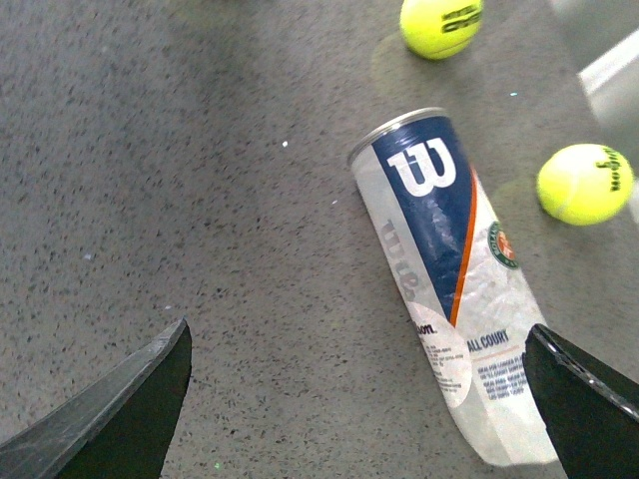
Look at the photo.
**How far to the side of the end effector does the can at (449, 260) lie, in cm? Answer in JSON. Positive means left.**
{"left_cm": -6.6}

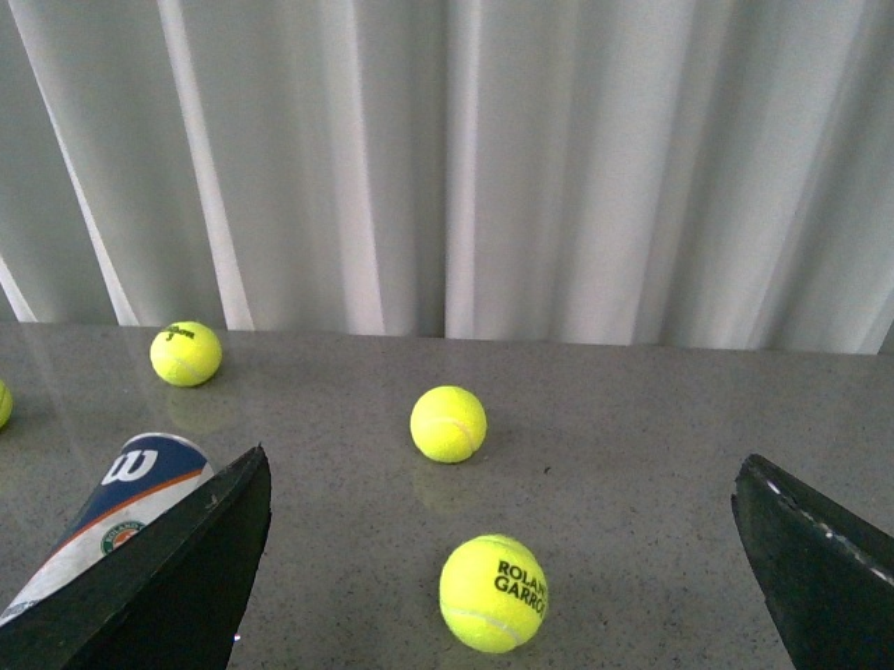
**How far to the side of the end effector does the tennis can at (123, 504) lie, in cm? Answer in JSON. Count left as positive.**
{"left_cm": 21.7}

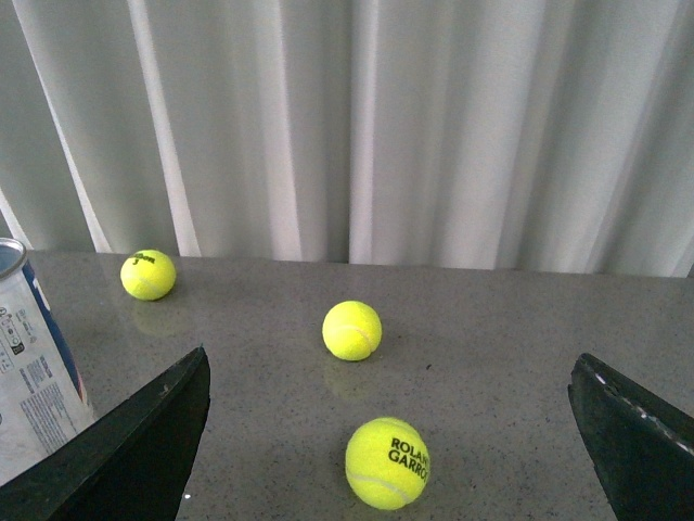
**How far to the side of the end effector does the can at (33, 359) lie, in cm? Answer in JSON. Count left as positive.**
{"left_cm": 19.7}

